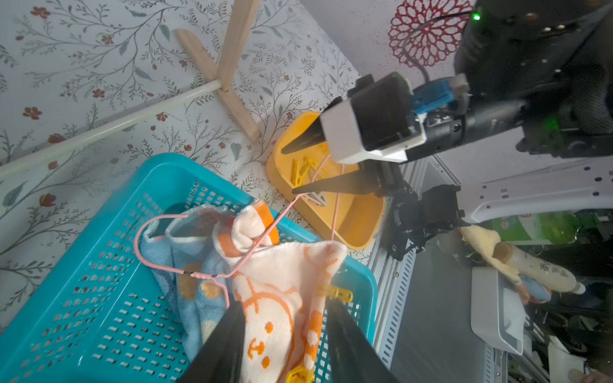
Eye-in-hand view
1. For the light blue towel at x=185, y=265 and the spot at pixel x=454, y=357, which is farther from the camera?
spot at pixel x=454, y=357
2. Now determine: the spot at pixel x=245, y=351 or the spot at pixel x=259, y=132, which is farther from the camera?
spot at pixel x=259, y=132
3. I want to know how far the spot at pixel x=520, y=259 is from the camera. I need it in metres. Number only.
0.583
4. Now find how far the light blue towel at x=185, y=265 is from the spot at pixel x=454, y=357. I need it in metres. Number only.
0.637
5. Give the depth of the spot at pixel x=69, y=183 relative to the camera. I need it in metres. Number only.
0.264
